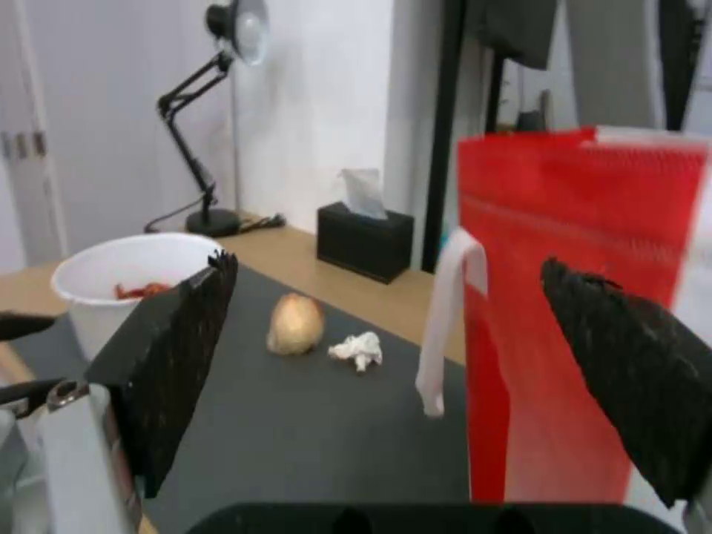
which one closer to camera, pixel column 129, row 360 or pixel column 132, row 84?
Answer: pixel column 129, row 360
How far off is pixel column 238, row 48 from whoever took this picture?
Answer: 31.8 in
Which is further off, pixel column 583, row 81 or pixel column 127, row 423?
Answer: pixel column 583, row 81
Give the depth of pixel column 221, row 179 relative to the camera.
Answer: 45.3 in
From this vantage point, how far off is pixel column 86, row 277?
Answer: 21.6 in
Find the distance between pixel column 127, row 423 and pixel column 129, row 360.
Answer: 0.4 in
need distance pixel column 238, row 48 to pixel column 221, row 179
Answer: 16.2 in
